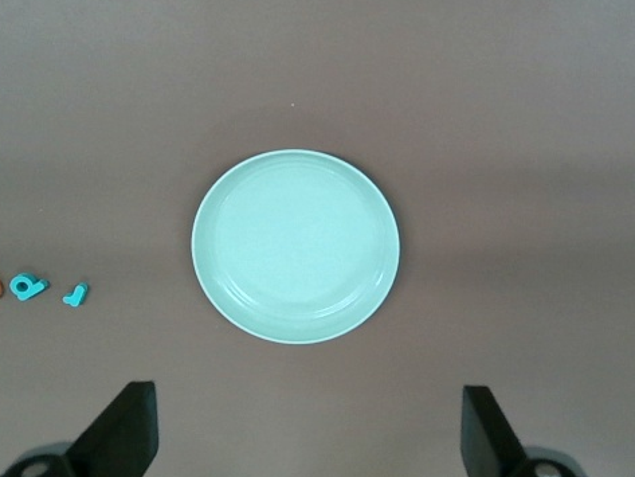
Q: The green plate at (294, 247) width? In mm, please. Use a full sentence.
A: For the green plate at (294, 247), the width is 199 mm.
